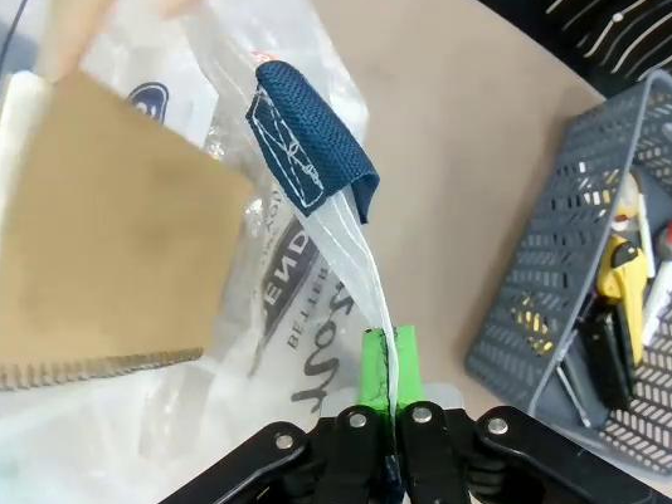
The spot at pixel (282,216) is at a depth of 35 centimeters.
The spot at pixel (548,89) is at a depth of 39 centimeters.
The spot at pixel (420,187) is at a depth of 37 centimeters.
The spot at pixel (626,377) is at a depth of 36 centimeters.
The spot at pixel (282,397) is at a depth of 35 centimeters.
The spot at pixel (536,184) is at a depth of 39 centimeters.
